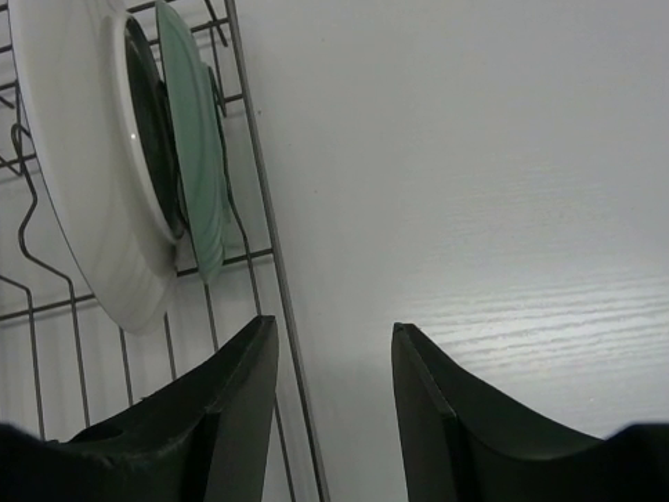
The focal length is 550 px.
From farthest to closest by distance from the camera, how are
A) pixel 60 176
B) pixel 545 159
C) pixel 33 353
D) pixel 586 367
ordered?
pixel 33 353 → pixel 545 159 → pixel 586 367 → pixel 60 176

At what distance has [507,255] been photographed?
33.4cm

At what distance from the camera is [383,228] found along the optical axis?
0.350m

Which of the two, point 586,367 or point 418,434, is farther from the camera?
point 586,367

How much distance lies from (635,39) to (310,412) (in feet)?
1.044

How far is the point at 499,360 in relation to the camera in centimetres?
32.1

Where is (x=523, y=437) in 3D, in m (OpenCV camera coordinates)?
(0.025, 0.025, 0.071)

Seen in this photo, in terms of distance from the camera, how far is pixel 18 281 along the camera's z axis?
383mm

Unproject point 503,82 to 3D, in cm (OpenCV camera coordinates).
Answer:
(11.2, -11.2, 36.0)

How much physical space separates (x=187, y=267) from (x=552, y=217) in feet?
0.776

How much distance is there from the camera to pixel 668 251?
320 mm

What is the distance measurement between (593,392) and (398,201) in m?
0.162

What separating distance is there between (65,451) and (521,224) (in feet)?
1.076

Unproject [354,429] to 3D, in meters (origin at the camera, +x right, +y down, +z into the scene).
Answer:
(0.012, 0.107, 0.325)

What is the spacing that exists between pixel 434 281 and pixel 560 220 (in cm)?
8.6

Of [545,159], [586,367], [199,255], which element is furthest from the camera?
[545,159]

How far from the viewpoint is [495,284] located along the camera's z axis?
33.1 cm

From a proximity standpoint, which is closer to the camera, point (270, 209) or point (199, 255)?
point (199, 255)

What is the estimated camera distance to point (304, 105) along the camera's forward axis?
379 mm

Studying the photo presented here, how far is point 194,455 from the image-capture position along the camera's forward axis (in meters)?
0.071

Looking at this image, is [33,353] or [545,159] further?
[33,353]

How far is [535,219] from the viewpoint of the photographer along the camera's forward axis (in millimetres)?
337

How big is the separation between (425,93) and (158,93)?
0.613ft
